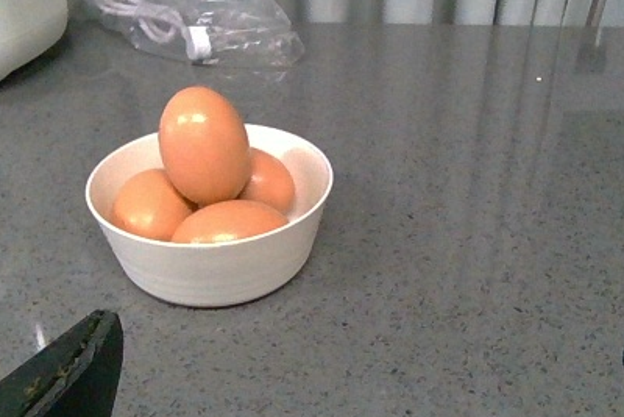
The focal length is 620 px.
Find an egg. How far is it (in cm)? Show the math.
Position in the image: (203, 130)
Edges: (189, 87), (217, 201)
Span in pixels = √((217 - 189)² + (201 - 87)²) = 117 px
True span ≈ 5.6 cm
Distance from the camera = focal length · true span / span in pixels = 620 · 5.6 / 117 = 29.7 cm
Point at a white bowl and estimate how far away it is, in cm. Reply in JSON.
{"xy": [226, 274], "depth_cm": 27.3}
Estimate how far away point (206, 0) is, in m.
0.590
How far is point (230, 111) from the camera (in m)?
0.300
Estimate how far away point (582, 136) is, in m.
0.461
